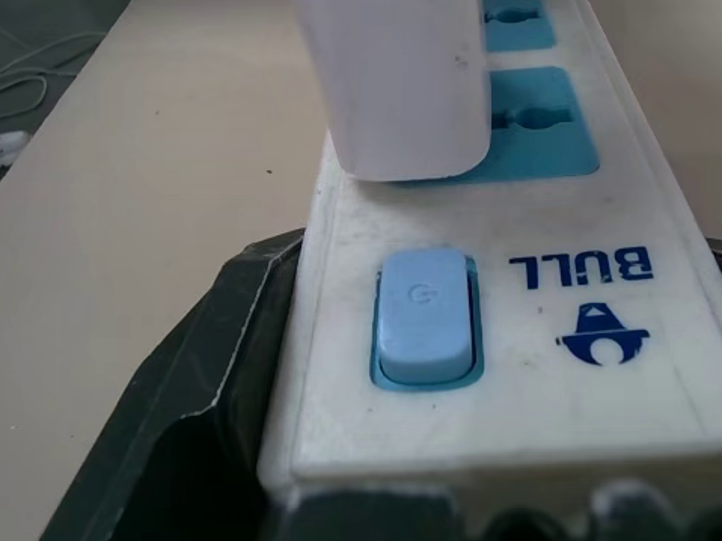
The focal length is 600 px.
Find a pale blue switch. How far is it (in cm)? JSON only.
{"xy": [422, 333], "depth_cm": 6.6}
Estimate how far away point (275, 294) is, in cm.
7.4
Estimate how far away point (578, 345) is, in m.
0.068
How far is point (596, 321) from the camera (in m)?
0.070
